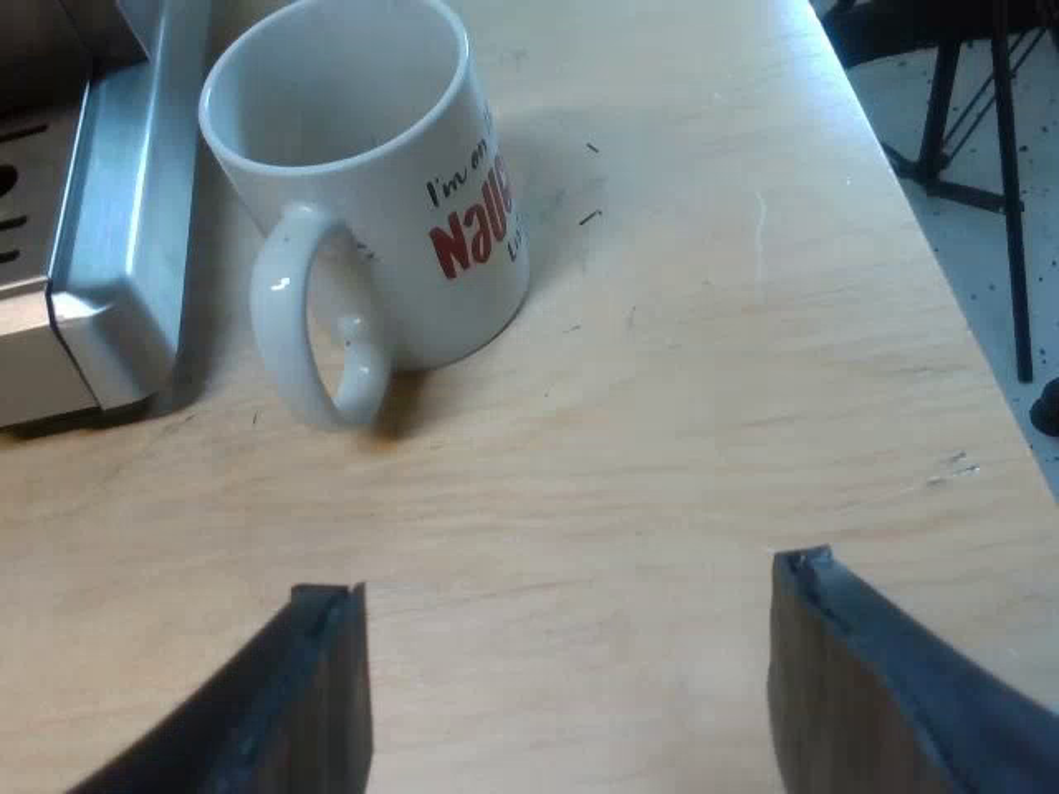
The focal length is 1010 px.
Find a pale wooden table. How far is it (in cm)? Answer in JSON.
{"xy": [695, 416], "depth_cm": 32.2}
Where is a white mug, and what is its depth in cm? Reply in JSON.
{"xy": [373, 199], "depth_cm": 28.5}
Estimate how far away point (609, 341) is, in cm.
34.5
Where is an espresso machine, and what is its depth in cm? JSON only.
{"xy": [115, 250], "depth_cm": 33.4}
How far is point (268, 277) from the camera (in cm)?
27.7
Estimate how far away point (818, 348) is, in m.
0.328
